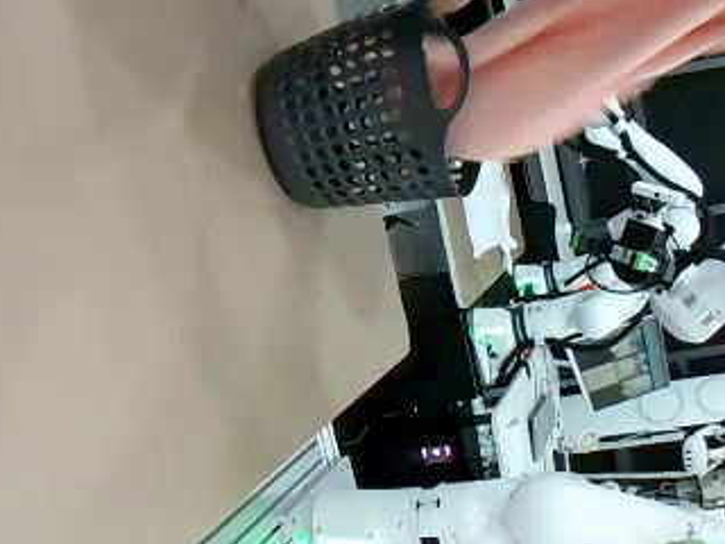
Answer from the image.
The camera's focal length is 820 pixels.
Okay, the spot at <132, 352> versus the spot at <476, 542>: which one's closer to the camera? spot at <132, 352>
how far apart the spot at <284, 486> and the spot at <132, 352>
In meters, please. 0.529
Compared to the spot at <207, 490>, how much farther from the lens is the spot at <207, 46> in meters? 0.145
